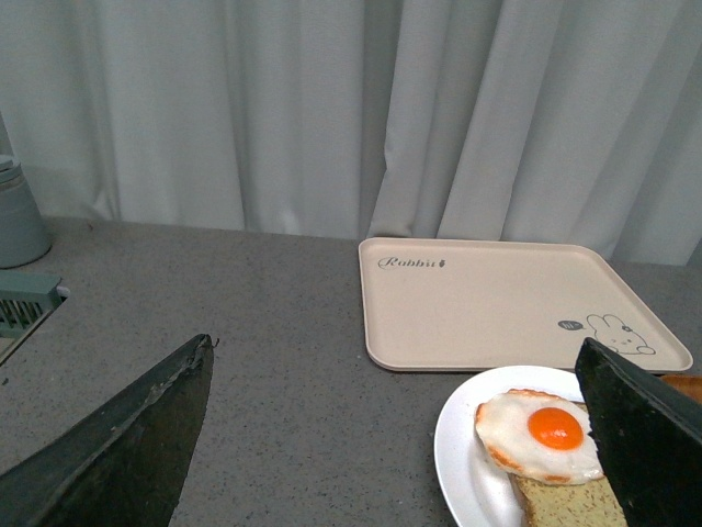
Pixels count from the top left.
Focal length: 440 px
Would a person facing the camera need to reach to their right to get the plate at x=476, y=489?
no
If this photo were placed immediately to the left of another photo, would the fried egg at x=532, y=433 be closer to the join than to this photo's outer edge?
yes
